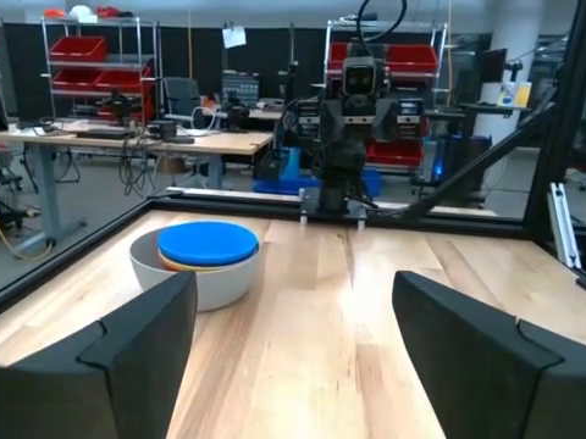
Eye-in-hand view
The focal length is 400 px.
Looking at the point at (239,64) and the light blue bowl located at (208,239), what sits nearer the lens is the light blue bowl located at (208,239).
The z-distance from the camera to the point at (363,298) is fifty-three centimetres.
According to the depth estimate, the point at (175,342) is nine centimetres from the camera.
